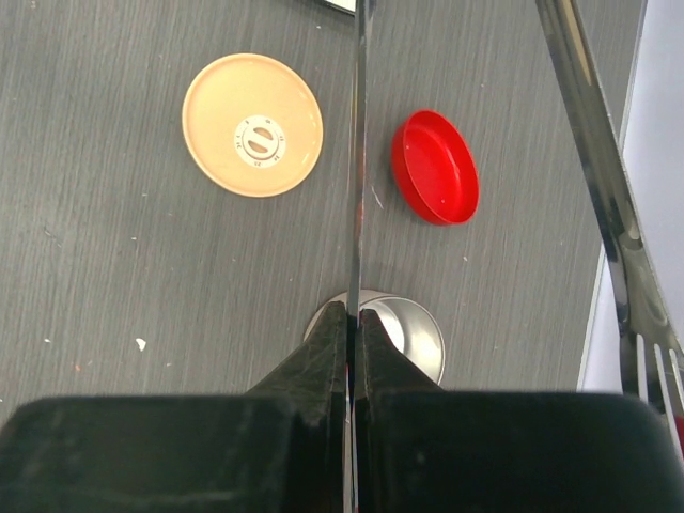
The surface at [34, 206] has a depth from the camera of 337mm.
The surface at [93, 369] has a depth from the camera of 357mm.
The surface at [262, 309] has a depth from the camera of 407mm.
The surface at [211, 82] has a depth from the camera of 367mm.
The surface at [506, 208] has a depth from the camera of 509mm.
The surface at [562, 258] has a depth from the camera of 550mm.
